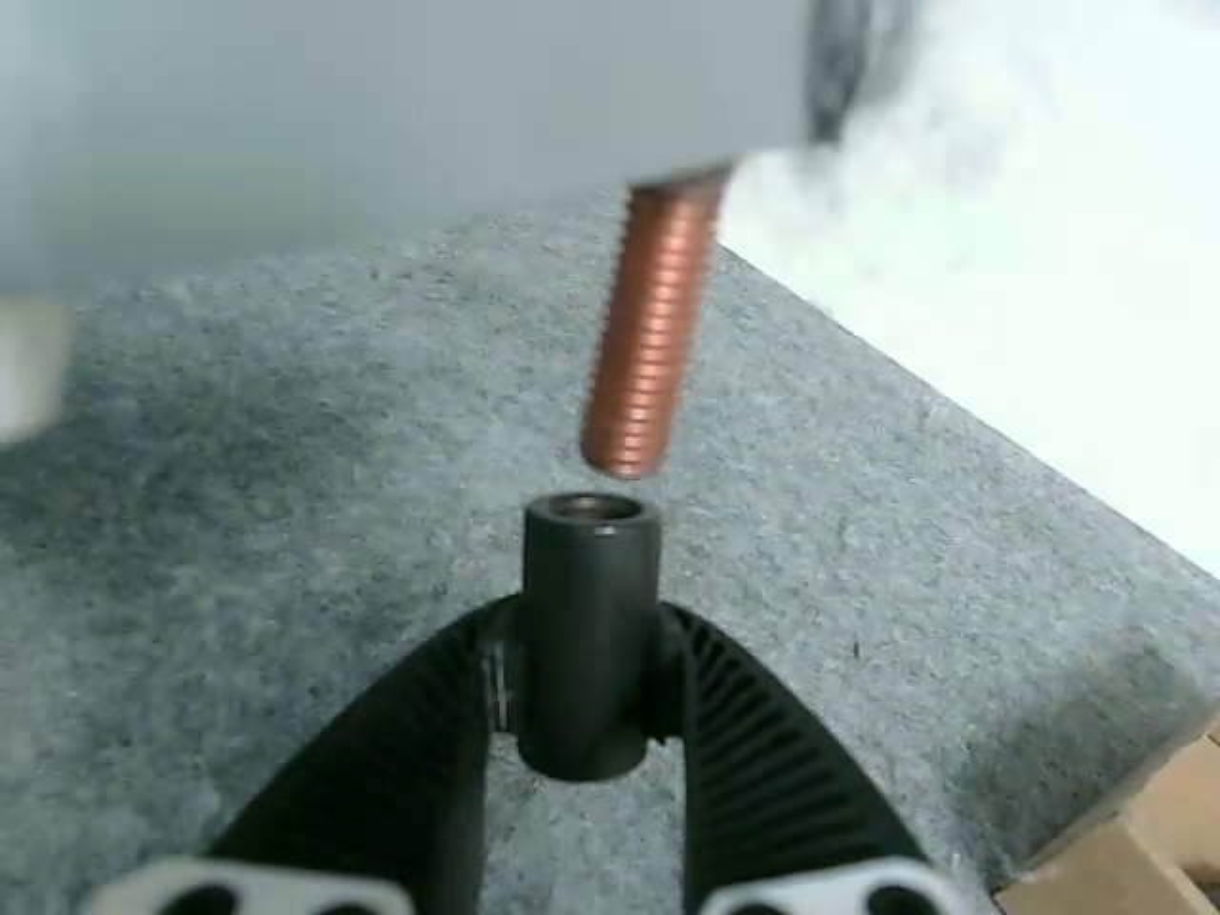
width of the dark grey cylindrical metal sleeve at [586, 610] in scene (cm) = 1.8
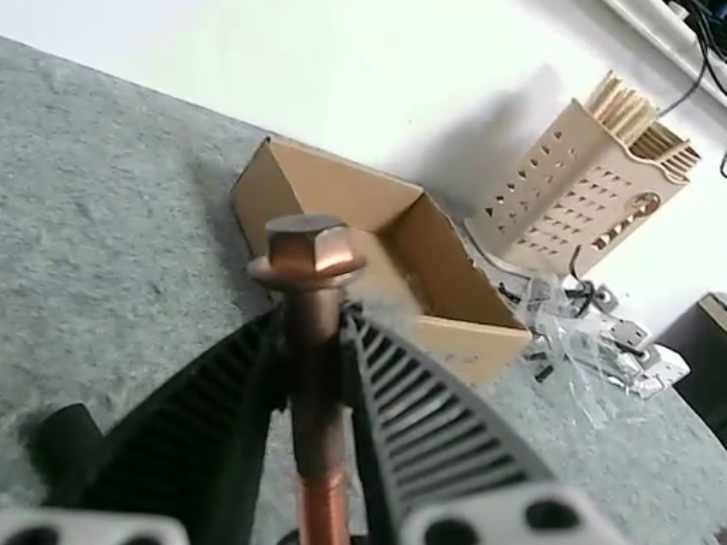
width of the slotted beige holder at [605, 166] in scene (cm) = 20.9
